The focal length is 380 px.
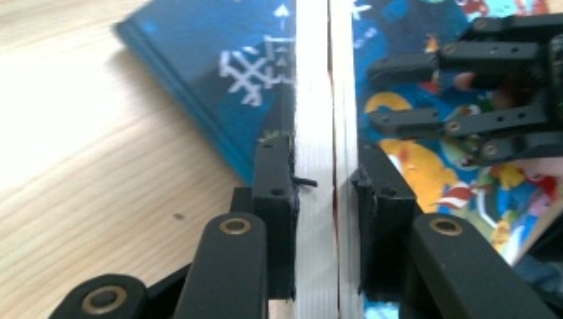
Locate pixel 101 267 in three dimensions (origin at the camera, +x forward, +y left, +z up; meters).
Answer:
(0.200, 0.097, -0.058)

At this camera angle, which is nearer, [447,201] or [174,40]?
[174,40]

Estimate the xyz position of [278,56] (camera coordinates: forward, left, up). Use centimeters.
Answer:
(22.2, 0.2, 6.1)

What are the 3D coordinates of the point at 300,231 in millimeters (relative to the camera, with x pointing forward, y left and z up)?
(89, -4, -17)

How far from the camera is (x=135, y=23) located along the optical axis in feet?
0.632

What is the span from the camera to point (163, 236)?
0.214 meters

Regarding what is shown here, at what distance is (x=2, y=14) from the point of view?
0.634ft

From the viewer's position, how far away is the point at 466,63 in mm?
234

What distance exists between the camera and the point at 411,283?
0.251 ft

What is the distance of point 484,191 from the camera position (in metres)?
0.277

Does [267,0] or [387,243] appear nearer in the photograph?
[387,243]

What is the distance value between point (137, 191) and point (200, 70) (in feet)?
0.251

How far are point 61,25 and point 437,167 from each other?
0.816 feet

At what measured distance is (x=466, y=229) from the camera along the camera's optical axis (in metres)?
0.073

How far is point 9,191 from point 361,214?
18.4cm

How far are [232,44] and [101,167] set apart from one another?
10.0 cm

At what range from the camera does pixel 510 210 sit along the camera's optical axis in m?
0.286

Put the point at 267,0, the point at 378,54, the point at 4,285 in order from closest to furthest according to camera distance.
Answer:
the point at 4,285 → the point at 267,0 → the point at 378,54

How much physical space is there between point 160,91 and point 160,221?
0.249 ft

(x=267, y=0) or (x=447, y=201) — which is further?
(x=447, y=201)

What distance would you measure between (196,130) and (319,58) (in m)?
0.139

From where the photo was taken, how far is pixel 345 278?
8.7cm

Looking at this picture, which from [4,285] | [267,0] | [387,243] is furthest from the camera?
[267,0]
